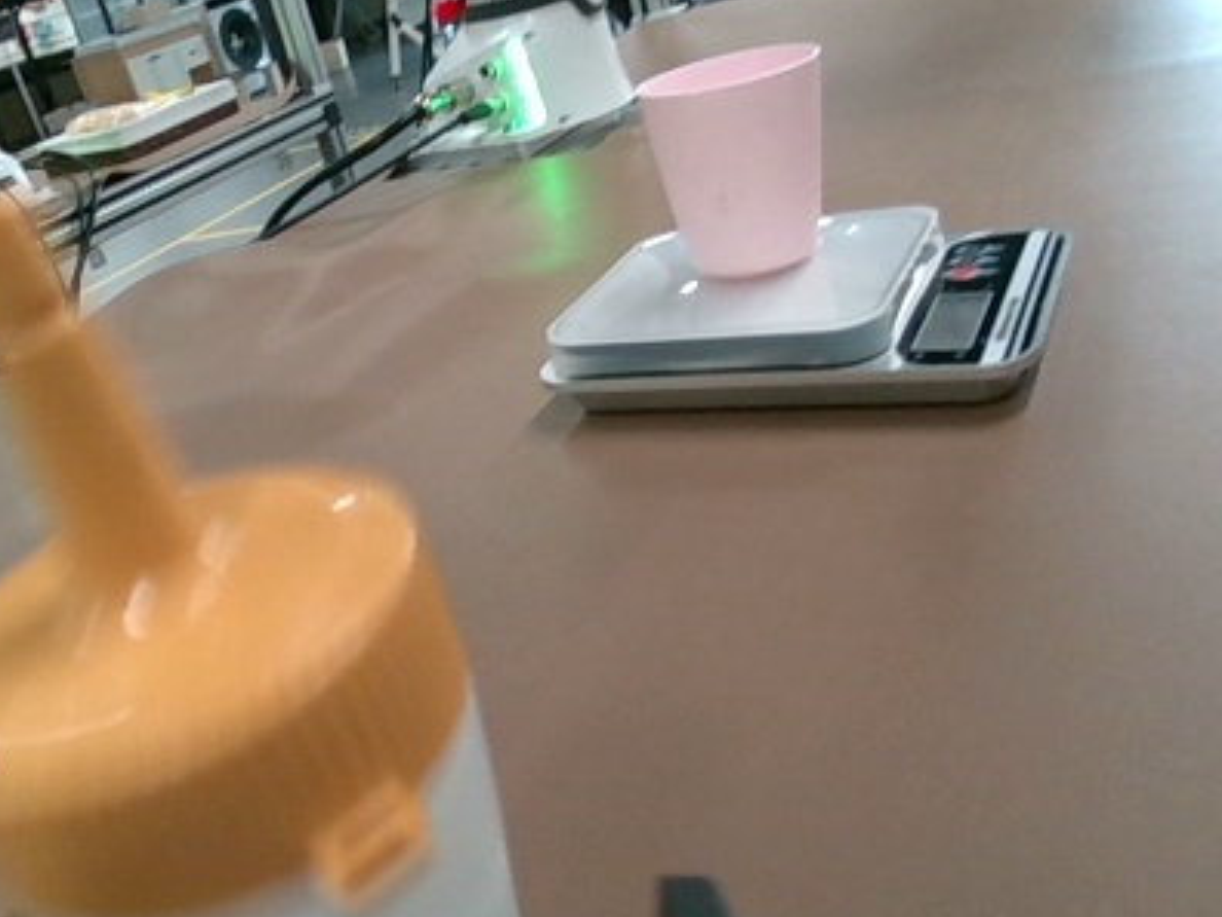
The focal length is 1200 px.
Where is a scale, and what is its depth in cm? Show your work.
Pixel: (899, 316)
Edge pixels: (564, 313), (1058, 302)
Span in the image = sqrt((1058 - 564)^2 + (313 - 302)^2) = 494 px
Actual span ≈ 19.9 cm
Depth = focal length * actual span / span in the image = 1200 * 19.9 / 494 = 48.3 cm
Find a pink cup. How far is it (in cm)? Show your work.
Pixel: (735, 121)
Edge pixels: (662, 177), (817, 151)
Span in the image = sqrt((817 - 662)^2 + (177 - 151)^2) = 157 px
Actual span ≈ 6.4 cm
Depth = focal length * actual span / span in the image = 1200 * 6.4 / 157 = 48.9 cm
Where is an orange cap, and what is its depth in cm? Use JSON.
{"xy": [199, 708], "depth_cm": 9.2}
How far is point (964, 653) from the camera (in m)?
0.32
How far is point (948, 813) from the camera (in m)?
0.28
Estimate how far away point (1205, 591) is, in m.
0.32
